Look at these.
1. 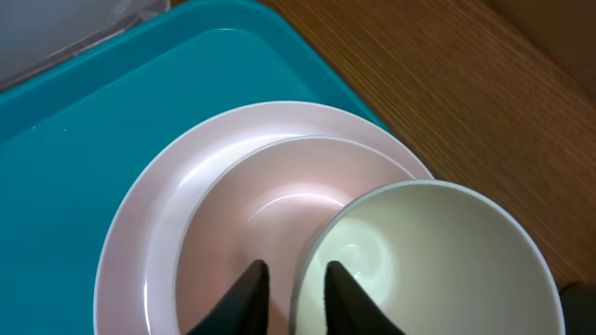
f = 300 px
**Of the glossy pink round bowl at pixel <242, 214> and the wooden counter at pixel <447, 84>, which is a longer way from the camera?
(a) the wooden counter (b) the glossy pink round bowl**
(a) the wooden counter

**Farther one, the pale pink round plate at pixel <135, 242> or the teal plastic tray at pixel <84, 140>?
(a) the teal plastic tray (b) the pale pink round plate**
(a) the teal plastic tray

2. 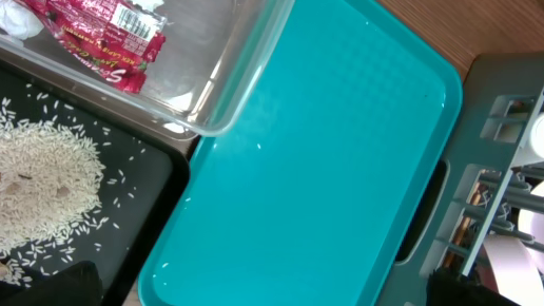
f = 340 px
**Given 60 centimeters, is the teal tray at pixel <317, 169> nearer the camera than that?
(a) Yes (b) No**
(a) Yes

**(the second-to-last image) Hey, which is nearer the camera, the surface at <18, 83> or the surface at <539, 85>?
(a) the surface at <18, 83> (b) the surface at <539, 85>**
(a) the surface at <18, 83>

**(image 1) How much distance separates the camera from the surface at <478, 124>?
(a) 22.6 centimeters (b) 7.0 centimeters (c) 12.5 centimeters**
(a) 22.6 centimeters

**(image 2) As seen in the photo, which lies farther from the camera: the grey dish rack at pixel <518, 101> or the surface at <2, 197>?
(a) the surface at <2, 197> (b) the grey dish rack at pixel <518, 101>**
(b) the grey dish rack at pixel <518, 101>

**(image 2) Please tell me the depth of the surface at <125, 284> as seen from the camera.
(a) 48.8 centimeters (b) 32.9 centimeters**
(b) 32.9 centimeters

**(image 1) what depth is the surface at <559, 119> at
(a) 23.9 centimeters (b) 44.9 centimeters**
(a) 23.9 centimeters

